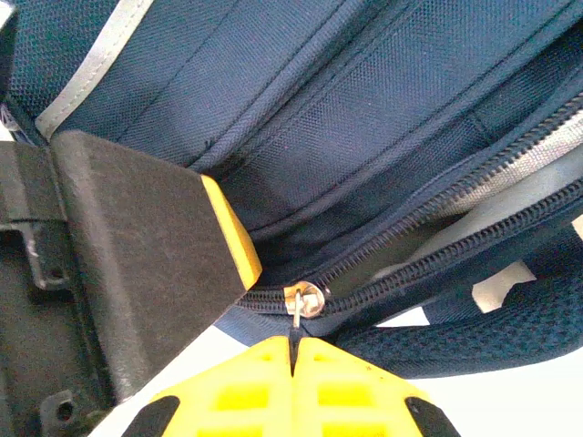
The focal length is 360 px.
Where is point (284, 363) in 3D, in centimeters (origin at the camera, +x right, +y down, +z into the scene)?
(-0.1, 3.0, 7.6)

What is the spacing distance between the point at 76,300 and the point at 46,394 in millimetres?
18

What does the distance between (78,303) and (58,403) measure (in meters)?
0.019

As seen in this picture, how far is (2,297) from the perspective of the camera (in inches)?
2.48

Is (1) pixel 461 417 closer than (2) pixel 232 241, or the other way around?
(2) pixel 232 241

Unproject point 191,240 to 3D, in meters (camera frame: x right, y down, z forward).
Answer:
(-0.026, 0.005, 0.092)

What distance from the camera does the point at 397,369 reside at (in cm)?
12.3

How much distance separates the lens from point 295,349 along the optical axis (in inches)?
3.31

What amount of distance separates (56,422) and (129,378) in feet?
0.041

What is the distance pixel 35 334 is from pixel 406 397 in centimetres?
6.8

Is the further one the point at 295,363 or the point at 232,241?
the point at 232,241

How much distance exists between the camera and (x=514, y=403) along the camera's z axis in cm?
16.1

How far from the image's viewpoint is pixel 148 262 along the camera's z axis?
3.12 inches

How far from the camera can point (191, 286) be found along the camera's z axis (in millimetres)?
86

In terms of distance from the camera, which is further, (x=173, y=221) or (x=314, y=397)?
(x=173, y=221)

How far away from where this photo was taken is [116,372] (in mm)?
67

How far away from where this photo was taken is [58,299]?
0.070m
